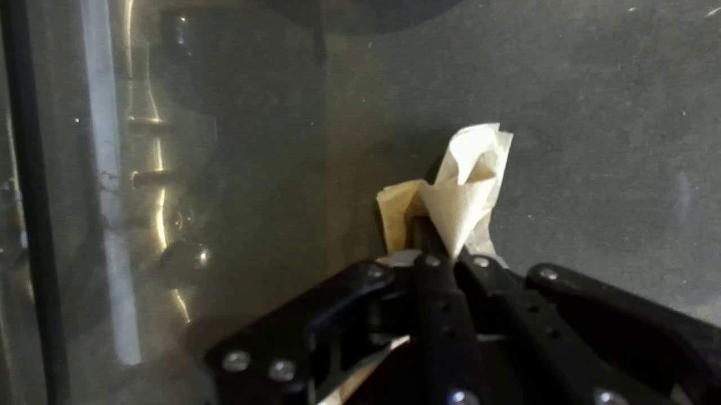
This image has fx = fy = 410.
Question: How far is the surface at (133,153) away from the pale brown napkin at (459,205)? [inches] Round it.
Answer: roughly 6 inches

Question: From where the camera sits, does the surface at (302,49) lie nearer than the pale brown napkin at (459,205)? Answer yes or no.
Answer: no

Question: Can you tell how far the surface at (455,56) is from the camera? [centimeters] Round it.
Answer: roughly 17 centimeters

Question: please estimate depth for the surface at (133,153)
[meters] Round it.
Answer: roughly 0.20 meters

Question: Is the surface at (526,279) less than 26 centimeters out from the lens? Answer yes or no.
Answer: yes

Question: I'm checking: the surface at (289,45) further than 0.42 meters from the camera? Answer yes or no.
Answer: no

